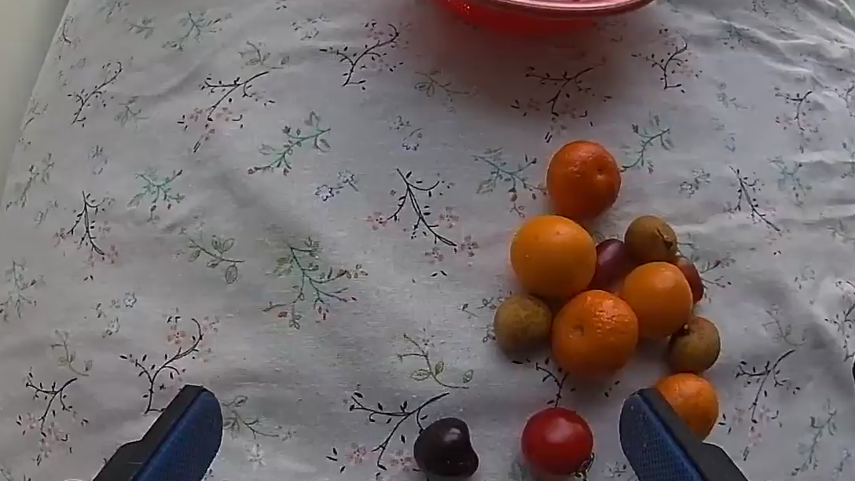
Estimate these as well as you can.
Please work out how wide the dark cherry is. In mm, please. Roughly is fine. Leave out the unit. -> 25
Determine the distance from the round table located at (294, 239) to the cherry tomato located at (555, 441). In mm, please. Roughly is fine. Leave out the unit. -> 156
Please report the distance between the lens and the cherry tomato. In mm, please. Roughly is fine. Leave out the unit. -> 189
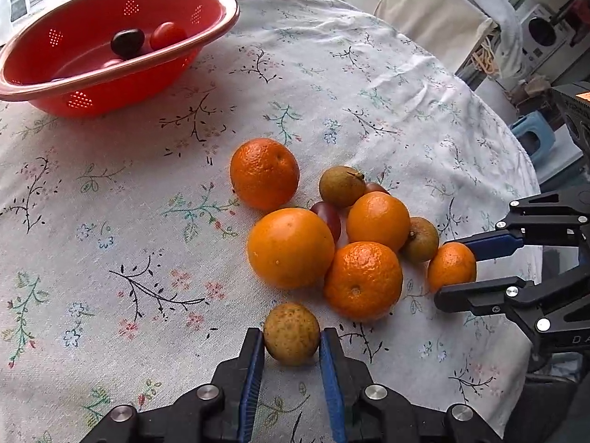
Please work out how wide the brown longan is. In mm, please. Roughly is fine. Leave out the unit. -> 24
Please report the distance between the lens and the brown longan. In mm, please. Roughly is fine. Leave out the unit. -> 114
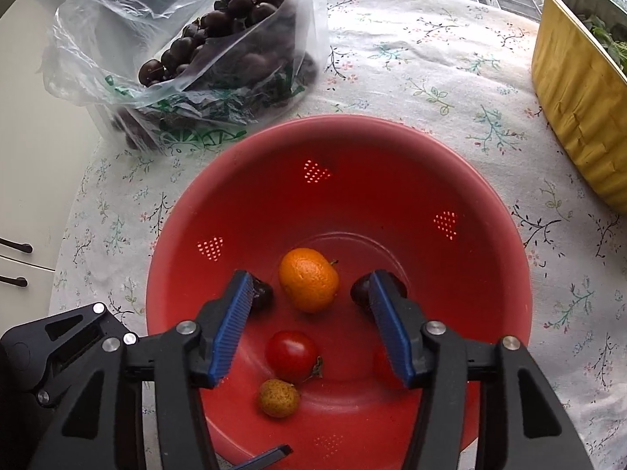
Please report the distance between the lens and the small tan fruit. In mm, please. Roughly is fine. Leave out the unit. -> 121
